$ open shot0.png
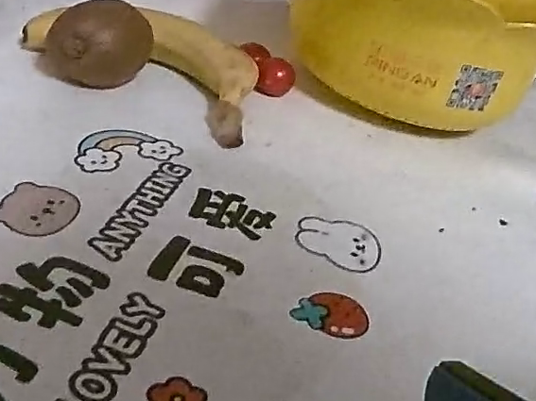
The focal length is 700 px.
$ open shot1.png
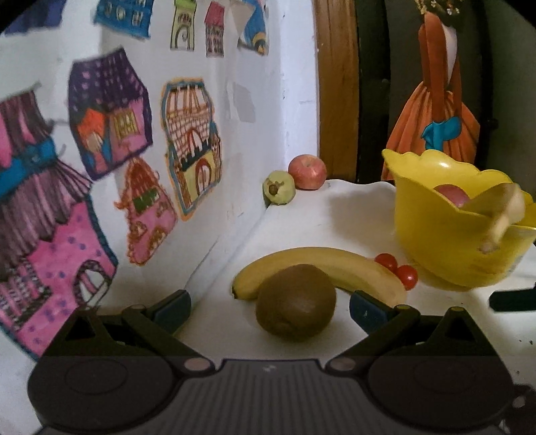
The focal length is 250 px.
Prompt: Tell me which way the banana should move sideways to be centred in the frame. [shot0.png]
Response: right

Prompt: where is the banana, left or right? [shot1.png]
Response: right

